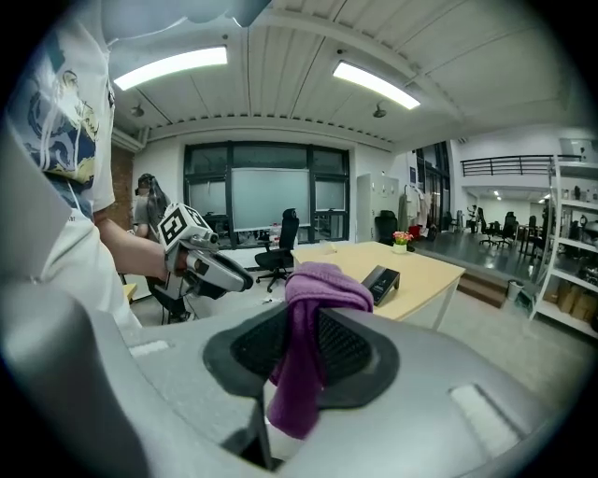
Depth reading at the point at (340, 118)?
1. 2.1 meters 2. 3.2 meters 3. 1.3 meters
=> 1
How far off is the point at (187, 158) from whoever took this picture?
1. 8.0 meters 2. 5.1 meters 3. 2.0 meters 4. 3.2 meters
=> 3
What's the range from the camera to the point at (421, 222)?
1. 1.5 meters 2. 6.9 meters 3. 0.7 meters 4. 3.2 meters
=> 4
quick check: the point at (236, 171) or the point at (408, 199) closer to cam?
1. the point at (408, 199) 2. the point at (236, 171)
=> 2
